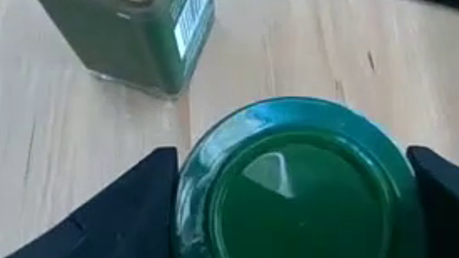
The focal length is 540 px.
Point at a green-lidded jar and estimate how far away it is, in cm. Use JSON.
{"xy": [301, 225], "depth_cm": 8.7}
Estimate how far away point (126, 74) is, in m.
0.20
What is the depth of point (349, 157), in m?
0.09
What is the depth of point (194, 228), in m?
0.09
